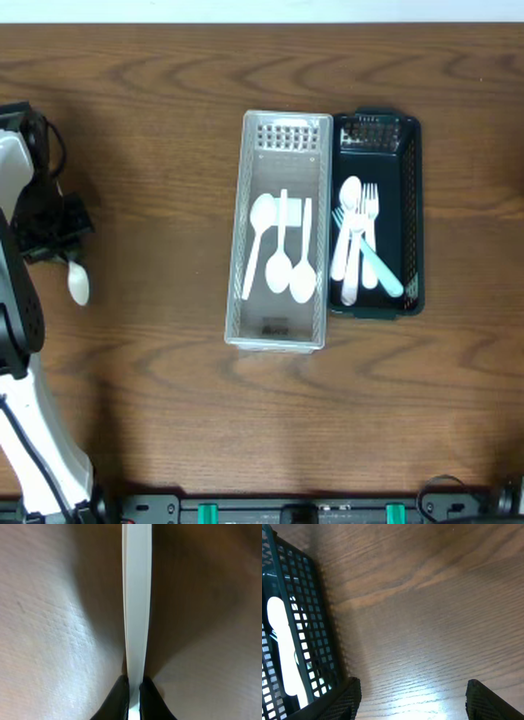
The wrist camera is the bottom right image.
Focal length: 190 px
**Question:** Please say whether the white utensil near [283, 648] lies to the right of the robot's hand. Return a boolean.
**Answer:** False

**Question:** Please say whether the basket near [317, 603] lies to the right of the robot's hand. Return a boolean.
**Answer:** False

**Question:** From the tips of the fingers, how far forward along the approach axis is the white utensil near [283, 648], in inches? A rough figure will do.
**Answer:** About 7 inches

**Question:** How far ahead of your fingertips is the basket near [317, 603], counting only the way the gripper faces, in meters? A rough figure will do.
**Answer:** About 0.18 meters

